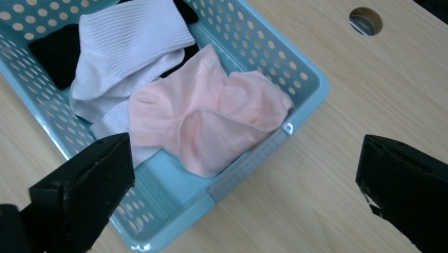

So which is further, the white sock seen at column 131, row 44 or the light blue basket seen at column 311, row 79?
The white sock.

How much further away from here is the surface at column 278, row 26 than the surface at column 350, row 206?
61 mm.

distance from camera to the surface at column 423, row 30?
328 mm.

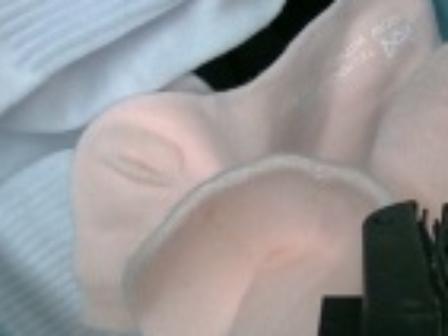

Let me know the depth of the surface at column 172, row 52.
205 mm.

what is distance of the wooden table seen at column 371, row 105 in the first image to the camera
292 mm.

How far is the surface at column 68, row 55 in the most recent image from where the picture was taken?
206 mm.

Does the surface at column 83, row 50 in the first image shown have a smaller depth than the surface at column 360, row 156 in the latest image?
Nope.

